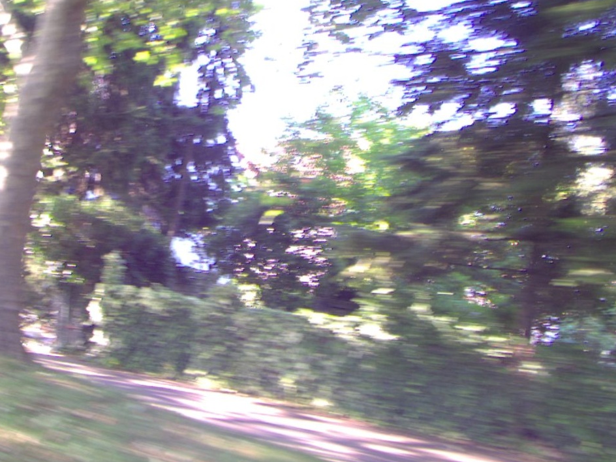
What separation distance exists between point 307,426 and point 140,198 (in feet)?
36.0

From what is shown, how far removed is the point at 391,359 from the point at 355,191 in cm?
1090

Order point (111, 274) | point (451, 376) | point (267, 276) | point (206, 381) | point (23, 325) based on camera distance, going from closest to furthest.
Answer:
point (23, 325), point (451, 376), point (206, 381), point (111, 274), point (267, 276)

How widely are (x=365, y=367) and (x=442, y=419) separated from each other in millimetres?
1416

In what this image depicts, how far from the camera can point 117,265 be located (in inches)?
516

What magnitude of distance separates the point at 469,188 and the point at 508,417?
331cm

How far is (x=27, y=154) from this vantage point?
7499 mm

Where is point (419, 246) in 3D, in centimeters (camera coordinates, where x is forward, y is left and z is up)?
(1118, -183, -26)

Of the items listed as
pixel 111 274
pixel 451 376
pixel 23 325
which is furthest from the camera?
pixel 111 274

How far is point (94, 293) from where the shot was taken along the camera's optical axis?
13586mm

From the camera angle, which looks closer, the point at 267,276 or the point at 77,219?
the point at 77,219

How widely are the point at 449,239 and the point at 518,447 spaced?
3.19 m

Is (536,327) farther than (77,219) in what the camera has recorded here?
No

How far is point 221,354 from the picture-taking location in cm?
1172

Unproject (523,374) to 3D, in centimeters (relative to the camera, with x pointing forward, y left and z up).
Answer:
(1008, -320, -210)

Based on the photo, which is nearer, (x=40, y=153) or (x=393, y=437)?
(x=40, y=153)

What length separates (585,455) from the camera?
9425 millimetres

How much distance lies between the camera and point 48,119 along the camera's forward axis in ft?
24.9

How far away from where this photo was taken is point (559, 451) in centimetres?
964

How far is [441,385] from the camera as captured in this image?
10.3 metres

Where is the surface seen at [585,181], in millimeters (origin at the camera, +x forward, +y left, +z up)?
(8846, -3466, 572)

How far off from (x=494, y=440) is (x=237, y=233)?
37.3 ft

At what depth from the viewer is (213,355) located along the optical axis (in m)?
11.8
